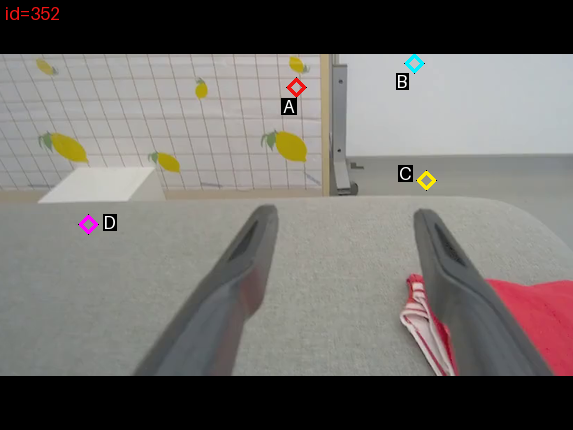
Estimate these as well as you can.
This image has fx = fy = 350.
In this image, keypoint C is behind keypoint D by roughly 653 mm.
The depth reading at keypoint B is 893 mm.
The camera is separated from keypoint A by 807 mm.
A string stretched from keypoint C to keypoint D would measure 953 mm.
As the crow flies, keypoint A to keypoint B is 359 mm.
